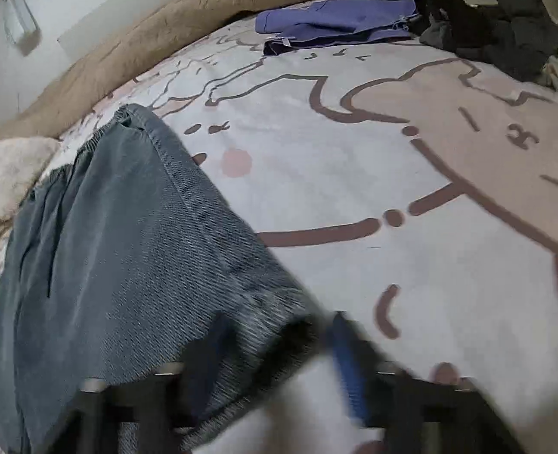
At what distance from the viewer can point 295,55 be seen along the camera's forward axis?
0.360m

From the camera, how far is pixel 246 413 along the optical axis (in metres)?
0.100

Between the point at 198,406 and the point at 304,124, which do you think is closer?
the point at 198,406

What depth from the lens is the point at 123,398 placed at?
5.8 cm

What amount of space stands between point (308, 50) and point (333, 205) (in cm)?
34.0

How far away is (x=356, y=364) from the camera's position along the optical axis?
0.079m

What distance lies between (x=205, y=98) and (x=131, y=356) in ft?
1.162

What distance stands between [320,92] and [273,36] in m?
0.368

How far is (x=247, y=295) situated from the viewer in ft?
0.409

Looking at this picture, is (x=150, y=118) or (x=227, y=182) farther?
(x=150, y=118)

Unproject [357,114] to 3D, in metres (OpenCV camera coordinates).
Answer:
(0.070, -0.103, 0.217)

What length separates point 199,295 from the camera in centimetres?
14.1

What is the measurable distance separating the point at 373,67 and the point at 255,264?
0.285m

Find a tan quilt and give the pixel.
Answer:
[175,18]

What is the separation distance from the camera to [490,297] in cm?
9.3

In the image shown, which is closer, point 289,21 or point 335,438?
point 335,438

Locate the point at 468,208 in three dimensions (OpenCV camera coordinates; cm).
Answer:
(11.1, -1.3, 12.6)

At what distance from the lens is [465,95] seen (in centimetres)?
19.4
